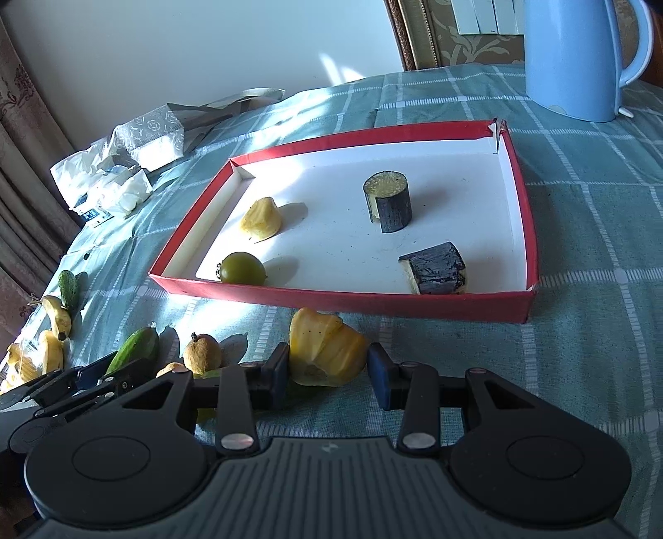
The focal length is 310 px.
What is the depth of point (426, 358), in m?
0.172
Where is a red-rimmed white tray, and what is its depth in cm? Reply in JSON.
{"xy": [330, 259], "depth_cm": 24.3}
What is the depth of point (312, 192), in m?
0.305
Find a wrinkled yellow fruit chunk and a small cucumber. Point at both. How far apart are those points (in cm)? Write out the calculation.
Wrinkled yellow fruit chunk: pixel (327, 352), depth: about 12.4 cm
Small cucumber: pixel (141, 343), depth: about 22.0 cm
Offset across the image: about 15.7 cm
Depth offset = 22.0 - 12.4 = 9.6 cm
Distance = sqrt(offset across the image^2 + depth offset^2) = sqrt(15.7^2 + 9.6^2) = 18.4 cm
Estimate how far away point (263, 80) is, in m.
0.683
